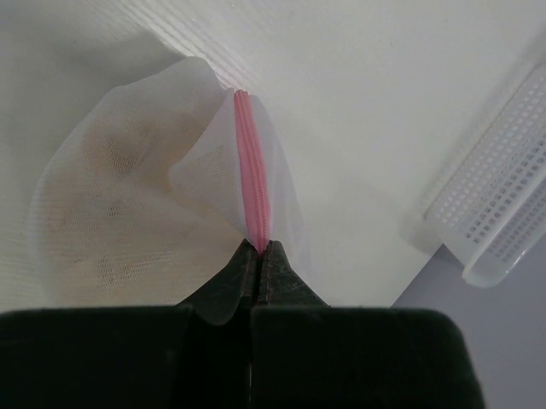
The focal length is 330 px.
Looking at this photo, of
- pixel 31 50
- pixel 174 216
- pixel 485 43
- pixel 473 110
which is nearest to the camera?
pixel 31 50

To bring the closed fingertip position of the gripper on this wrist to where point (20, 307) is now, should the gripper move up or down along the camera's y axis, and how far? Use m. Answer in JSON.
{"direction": "down", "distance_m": 0.052}

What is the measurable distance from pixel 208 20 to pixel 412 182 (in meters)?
0.346

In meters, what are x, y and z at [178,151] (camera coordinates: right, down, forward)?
(-0.063, -0.038, 0.217)

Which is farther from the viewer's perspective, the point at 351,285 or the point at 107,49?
the point at 351,285

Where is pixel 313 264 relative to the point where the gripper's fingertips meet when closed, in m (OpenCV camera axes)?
(0.053, 0.053, 0.268)

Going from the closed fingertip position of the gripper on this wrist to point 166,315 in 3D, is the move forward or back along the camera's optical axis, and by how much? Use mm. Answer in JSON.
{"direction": "back", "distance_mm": 116}

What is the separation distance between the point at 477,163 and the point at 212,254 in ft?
1.412

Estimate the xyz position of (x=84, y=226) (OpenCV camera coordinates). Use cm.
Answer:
(-12.2, 1.1, 21.2)

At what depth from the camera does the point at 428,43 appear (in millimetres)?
319

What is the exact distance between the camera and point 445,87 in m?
0.374

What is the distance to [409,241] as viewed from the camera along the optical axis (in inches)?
21.54

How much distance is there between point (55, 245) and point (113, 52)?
125 millimetres

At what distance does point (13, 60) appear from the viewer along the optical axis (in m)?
0.161

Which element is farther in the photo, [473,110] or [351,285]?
[351,285]

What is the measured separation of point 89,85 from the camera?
0.604 feet

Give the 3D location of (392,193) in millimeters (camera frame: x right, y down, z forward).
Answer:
(154, -20, 436)

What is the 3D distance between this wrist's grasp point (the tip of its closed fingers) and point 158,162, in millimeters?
107

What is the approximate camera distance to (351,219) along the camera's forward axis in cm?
41.2

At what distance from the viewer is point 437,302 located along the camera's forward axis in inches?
26.23

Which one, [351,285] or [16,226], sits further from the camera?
[351,285]

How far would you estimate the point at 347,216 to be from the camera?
40.4 cm

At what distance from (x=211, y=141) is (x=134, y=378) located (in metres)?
0.181

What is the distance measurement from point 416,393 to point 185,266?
221 millimetres

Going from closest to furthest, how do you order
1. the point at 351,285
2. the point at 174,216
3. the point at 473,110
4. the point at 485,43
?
the point at 174,216
the point at 485,43
the point at 473,110
the point at 351,285

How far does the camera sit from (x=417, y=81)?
1.121 feet

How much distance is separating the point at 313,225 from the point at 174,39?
23.8 cm
